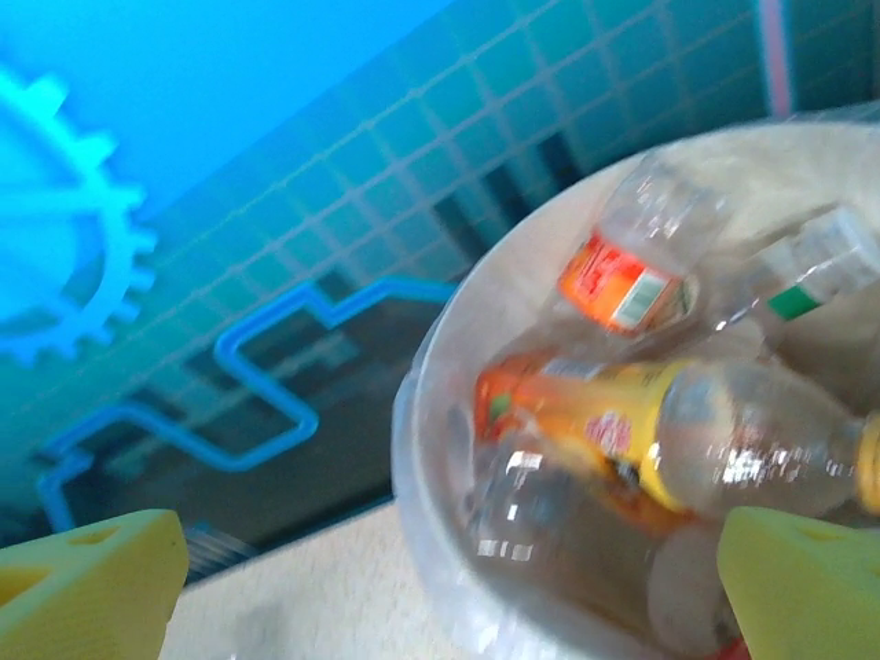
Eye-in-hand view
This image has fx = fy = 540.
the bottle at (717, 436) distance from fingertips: 152 millimetres
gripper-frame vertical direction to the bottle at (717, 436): down
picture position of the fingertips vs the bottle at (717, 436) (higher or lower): lower
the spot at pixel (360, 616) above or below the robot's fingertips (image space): below
